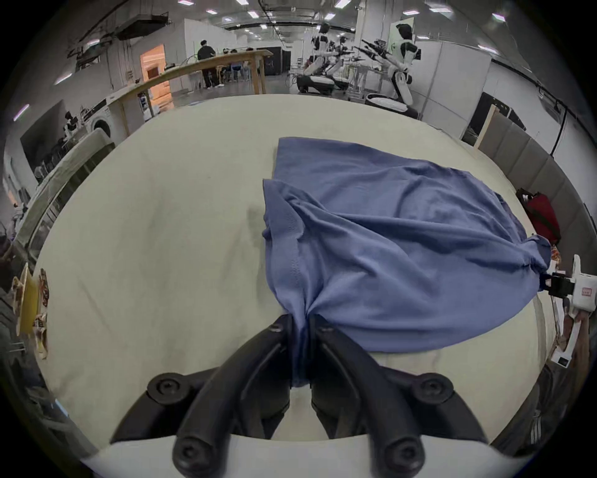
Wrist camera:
How far from the camera would you say the spot at pixel (376,133) is?
Answer: 38.0cm
I'd like the distance from the camera to the spot at pixel (219,113).
Answer: 45.8cm
Taking depth into account, what's the distance between the spot at pixel (196,205) and the spot at pixel (219,113)?
Answer: 47.5cm
Does the spot at pixel (397,127) sit beyond the 80cm mark from the camera?
Answer: No
Depth of the spot at pixel (209,238) from the viewer?
Answer: 18.0cm
Report the depth value at the spot at pixel (168,148).
Answer: 31.6cm
Please tell me the depth of the spot at pixel (219,140) as seen from the camera.
Answer: 31.4cm
